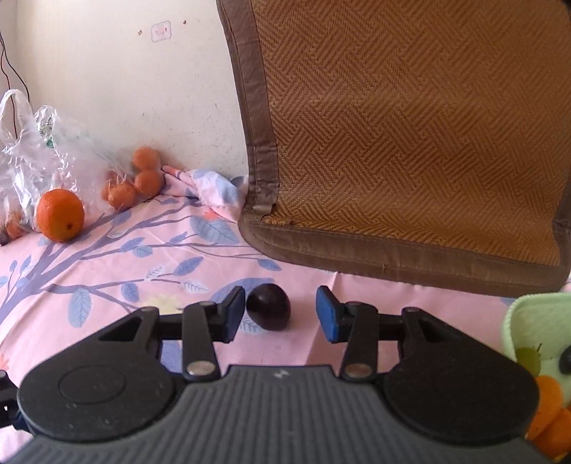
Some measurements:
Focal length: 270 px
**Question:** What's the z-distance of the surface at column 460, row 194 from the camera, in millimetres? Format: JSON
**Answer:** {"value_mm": 211}

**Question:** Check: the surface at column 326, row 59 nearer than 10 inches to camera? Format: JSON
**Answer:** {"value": true}

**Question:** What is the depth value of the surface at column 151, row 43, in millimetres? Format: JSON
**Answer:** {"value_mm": 244}

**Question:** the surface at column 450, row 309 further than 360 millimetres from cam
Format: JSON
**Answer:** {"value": false}

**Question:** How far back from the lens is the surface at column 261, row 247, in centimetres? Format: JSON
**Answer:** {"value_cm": 23.2}

